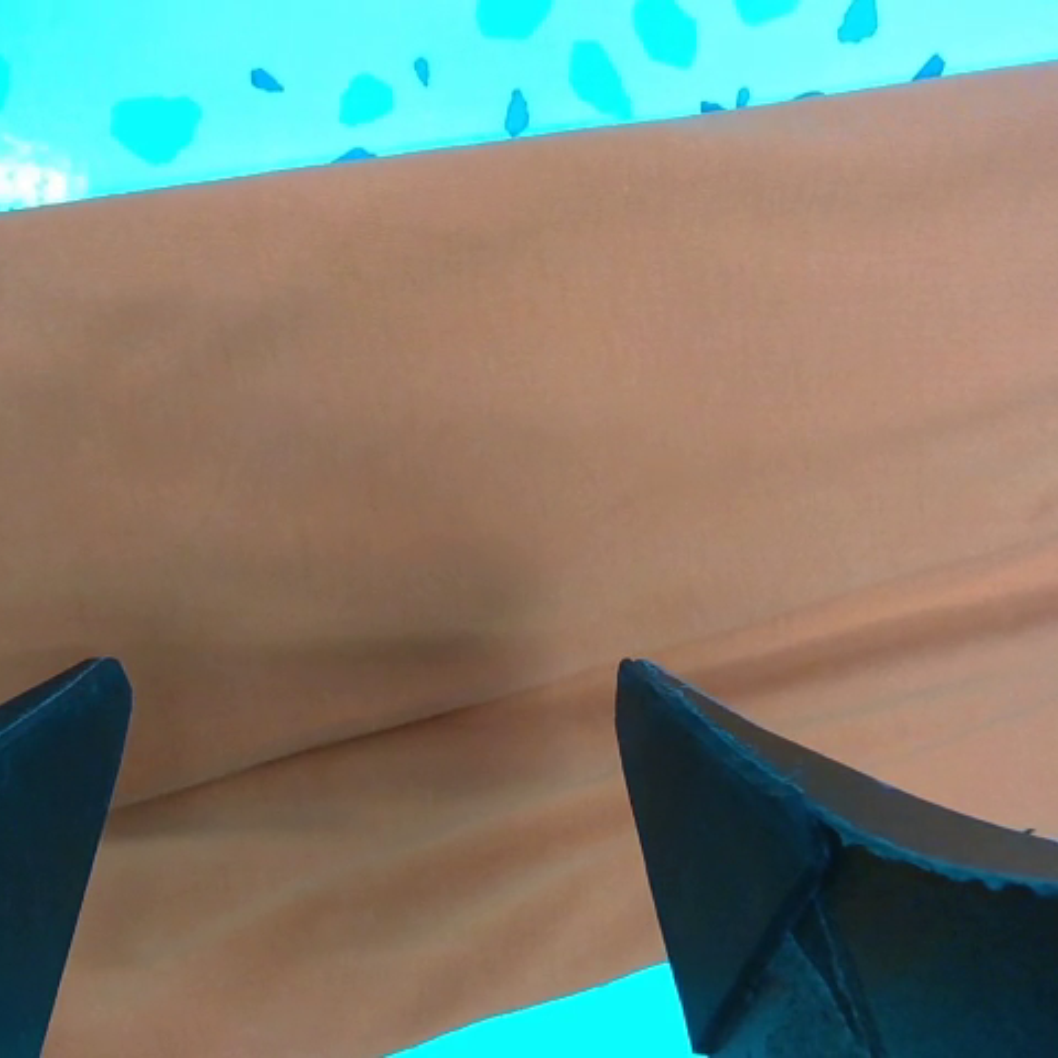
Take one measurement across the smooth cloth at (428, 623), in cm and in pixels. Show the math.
Actual size: about 19.1 cm
Opposite edges: (363, 165), (484, 1014)
Size in the image = sqrt((484 - 363)^2 + (1014 - 165)^2) = 858 px
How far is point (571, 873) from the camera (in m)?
0.203
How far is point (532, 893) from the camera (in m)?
0.201
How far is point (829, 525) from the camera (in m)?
0.200
